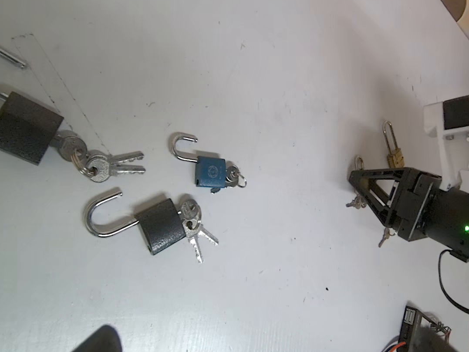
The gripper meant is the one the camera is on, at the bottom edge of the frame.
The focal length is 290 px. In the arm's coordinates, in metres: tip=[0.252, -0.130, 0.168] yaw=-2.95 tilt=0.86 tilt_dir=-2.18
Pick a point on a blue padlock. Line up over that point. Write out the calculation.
Blue padlock: pixel (210, 173)
Going straight down, the gripper lands at: (126, 268)
Offset right in the image ≈ 0.060 m
Offset up in the image ≈ 0.069 m
Image right, in the arm's axes = (cos(yaw), sin(yaw)) = (cos(-2.95), sin(-2.95)) = (-0.982, -0.190)
Image up, in the arm's axes = (-sin(yaw), cos(yaw)) = (0.190, -0.982)
Move = offset right · image right + offset up · image up = 0.060 · (-0.982, -0.190) + 0.069 · (0.190, -0.982) = (-0.046, -0.079) m
New position = tip + move = (0.252, -0.130) + (-0.046, -0.079) = (0.206, -0.209) m
Length of the move = √((-0.046)² + (-0.079)²) = 0.091 m
Lined up to begin with (within 0.02 m)? 0.091 ≥ 0.02, so no
